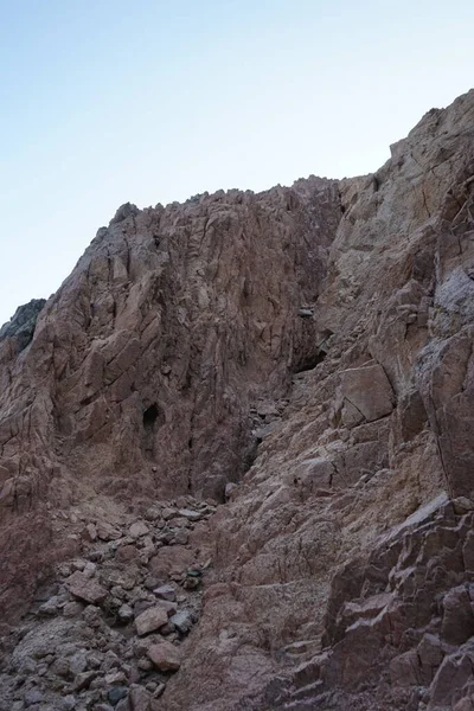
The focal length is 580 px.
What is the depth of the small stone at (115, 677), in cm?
986.7
